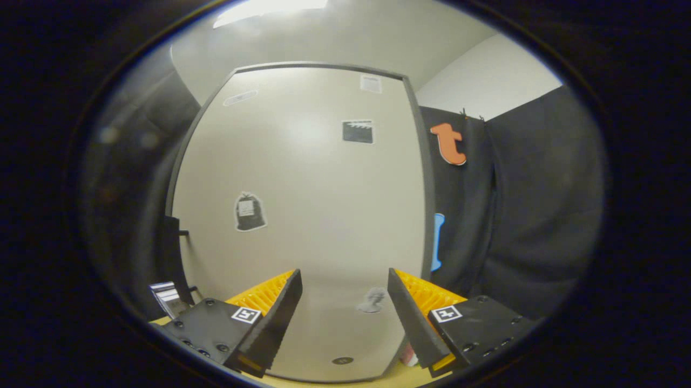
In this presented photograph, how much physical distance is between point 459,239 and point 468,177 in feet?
1.15

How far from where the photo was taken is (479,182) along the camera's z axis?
0.71 meters

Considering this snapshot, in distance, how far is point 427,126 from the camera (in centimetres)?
83.0

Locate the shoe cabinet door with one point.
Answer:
(302, 216)

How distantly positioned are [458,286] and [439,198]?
507 mm

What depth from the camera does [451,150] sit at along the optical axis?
0.77 m

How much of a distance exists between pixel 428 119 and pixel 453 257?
846mm

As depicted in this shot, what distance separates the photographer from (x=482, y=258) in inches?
24.05

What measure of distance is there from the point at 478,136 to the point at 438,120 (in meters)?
0.26

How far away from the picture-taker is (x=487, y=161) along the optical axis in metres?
0.71

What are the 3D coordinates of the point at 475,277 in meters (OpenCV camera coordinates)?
(0.597, 0.415, 0.605)

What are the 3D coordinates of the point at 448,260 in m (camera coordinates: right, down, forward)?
(0.448, 0.310, 0.672)

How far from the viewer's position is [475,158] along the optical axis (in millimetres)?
734

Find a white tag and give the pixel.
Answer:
(370,84)

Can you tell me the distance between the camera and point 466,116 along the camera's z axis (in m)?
0.82

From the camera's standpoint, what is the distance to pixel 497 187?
651mm
